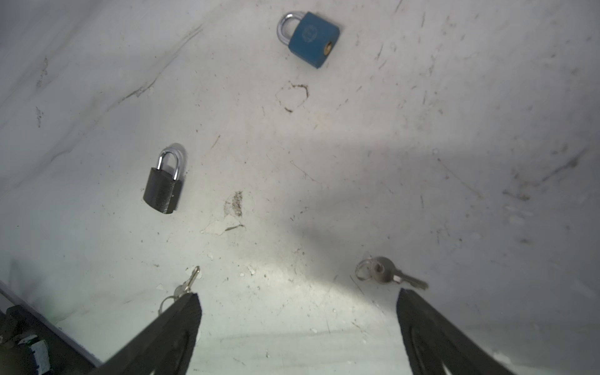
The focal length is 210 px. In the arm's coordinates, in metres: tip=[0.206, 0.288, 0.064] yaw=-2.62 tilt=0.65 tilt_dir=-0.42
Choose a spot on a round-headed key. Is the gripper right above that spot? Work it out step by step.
Round-headed key: at (386, 274)
Where the gripper would land: (323, 266)
Offset right in the picture ≈ 0.038 m
Offset up in the picture ≈ 0.000 m
Picture right, in the arm's axes = (cos(yaw), sin(yaw)) = (cos(-2.62), sin(-2.62)) = (-0.867, -0.498)
Picture up, in the arm's axes = (-sin(yaw), cos(yaw)) = (0.498, -0.867)
Move = offset right × picture right + offset up × picture up = 0.038 × (-0.867, -0.498) + 0.000 × (0.498, -0.867) = (-0.033, -0.019) m
Target = tip + move = (0.206, 0.288) + (-0.033, -0.019) = (0.173, 0.269) m
Distance to move = √((-0.033)² + (-0.019)²) = 0.038 m
Lined up (within 0.02 m)? 0.038 ≥ 0.02, so no
